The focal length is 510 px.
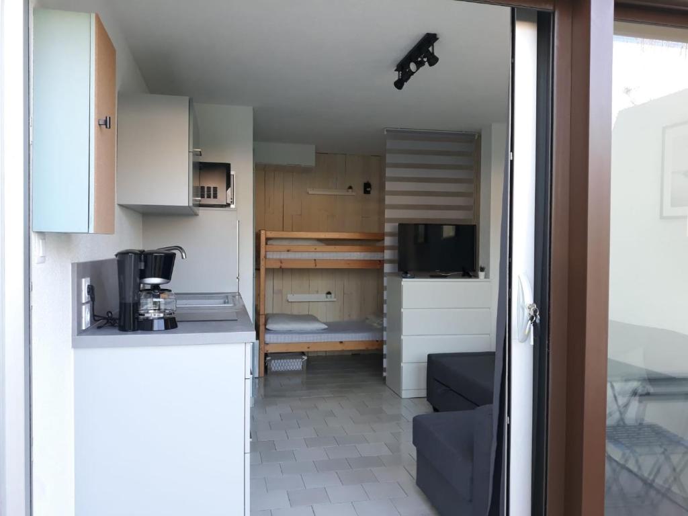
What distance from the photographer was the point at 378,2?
97.7 inches

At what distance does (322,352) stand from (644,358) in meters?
4.94

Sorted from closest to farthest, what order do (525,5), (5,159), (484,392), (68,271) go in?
1. (5,159)
2. (525,5)
3. (68,271)
4. (484,392)

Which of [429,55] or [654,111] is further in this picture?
[429,55]

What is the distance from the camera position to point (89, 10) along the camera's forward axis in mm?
2076

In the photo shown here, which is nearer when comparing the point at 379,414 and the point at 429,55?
the point at 429,55

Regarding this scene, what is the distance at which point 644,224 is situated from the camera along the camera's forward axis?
148 centimetres

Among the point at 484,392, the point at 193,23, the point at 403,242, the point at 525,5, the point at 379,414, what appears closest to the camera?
the point at 525,5

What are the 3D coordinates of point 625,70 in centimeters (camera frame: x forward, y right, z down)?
(146, 80, -53)

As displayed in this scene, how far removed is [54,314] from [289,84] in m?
2.58

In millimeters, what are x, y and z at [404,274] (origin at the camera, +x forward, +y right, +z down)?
(4578, 536, 147)

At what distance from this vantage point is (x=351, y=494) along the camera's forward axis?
103 inches

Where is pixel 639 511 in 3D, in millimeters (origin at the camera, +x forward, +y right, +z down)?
(1488, 855, 734)

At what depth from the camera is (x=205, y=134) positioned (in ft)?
13.9

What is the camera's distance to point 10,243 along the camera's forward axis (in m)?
1.24

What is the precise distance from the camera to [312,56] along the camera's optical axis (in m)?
3.17

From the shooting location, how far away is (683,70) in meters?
1.53

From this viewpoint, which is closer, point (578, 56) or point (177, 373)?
point (578, 56)

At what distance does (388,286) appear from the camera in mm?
4762

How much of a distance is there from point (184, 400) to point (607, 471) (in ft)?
4.63

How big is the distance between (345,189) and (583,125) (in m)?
5.07

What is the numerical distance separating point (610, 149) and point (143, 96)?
2104 millimetres

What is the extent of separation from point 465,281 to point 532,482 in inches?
119
